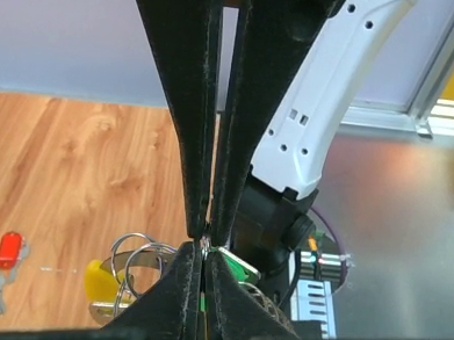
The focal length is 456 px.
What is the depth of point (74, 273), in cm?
51.1
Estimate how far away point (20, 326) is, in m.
0.469
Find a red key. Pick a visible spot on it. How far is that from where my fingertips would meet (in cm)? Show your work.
Where the fingertips would meet: at (202, 256), depth ≈ 14.9 cm
Red key: at (8, 249), depth ≈ 51.6 cm
Forward = object depth - fingertip depth = 51.6 - 14.9 = 36.7 cm
Right of the fingertips ≈ -22.3 cm
Down from the fingertips ≈ 3.9 cm
Total distance = √(forward² + right² + down²) = √(36.7² + (-22.3)² + 3.9²) = 43.1 cm
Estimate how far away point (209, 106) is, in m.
0.114
